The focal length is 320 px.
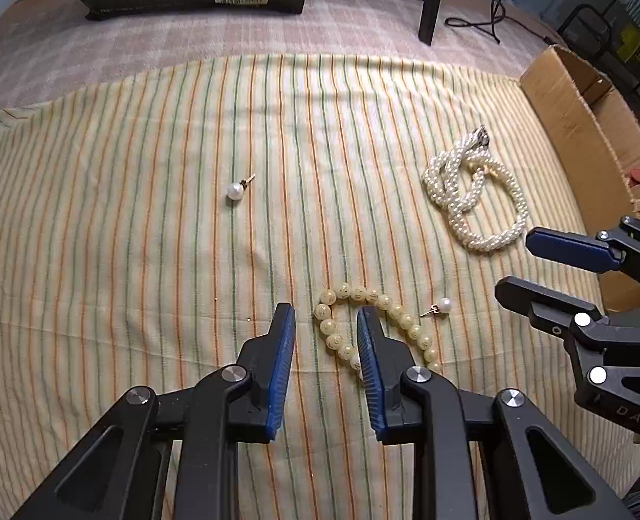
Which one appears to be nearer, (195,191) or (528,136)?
(195,191)

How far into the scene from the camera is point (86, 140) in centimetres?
14.7

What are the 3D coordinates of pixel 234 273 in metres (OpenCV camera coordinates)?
(-0.041, 0.007, 0.148)

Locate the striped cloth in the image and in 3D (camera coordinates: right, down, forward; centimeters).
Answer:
(118, 269), at (-10.1, 0.7, 13.5)

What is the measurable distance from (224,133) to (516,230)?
197mm

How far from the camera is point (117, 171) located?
0.485 ft

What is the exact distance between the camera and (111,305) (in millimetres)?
130

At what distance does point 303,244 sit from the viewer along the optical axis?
0.16m

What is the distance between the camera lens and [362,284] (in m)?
0.16

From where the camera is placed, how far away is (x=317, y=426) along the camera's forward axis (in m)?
0.14

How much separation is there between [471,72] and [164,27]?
0.28 metres

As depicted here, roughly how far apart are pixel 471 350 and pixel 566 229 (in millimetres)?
140

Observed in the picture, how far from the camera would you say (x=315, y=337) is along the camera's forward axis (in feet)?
0.48

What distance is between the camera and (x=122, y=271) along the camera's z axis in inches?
5.33

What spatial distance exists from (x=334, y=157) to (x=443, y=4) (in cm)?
32.5

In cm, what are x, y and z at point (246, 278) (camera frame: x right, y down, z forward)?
(-3.5, 0.9, 14.8)

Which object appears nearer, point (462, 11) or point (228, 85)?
point (228, 85)

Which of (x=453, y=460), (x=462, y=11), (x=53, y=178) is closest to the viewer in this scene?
(x=453, y=460)
